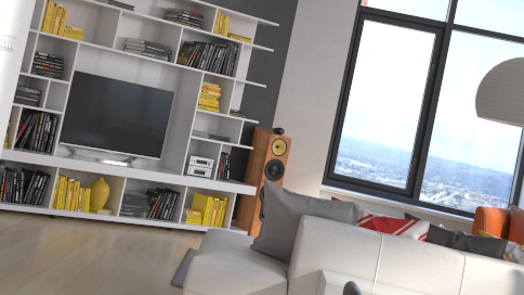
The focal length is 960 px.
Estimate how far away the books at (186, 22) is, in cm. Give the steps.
Edge pixels: (165, 17), (202, 24)
Real size ~ 34.2 cm
Apparent size = sqrt((202 - 165)**2 + (24 - 17)**2) = 38 px
Distance = focal length * real size / apparent size = 960 * 34.2 / 38 = 864.0 cm
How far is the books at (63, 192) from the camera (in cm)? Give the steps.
Edge pixels: (63, 175), (61, 209)
Real size ~ 28.1 cm
Apparent size = sqrt((63 - 61)**2 + (209 - 175)**2) = 34 px
Distance = focal length * real size / apparent size = 960 * 28.1 / 34 = 793.4 cm
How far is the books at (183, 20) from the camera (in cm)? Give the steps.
Edge pixels: (164, 15), (202, 22)
Real size ~ 35.1 cm
Apparent size = sqrt((202 - 164)**2 + (22 - 15)**2) = 39 px
Distance = focal length * real size / apparent size = 960 * 35.1 / 39 = 864.0 cm
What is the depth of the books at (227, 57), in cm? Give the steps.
Edge pixels: (230, 41), (221, 74)
Real size ~ 31.8 cm
Apparent size = sqrt((230 - 221)**2 + (74 - 41)**2) = 34 px
Distance = focal length * real size / apparent size = 960 * 31.8 / 34 = 897.9 cm
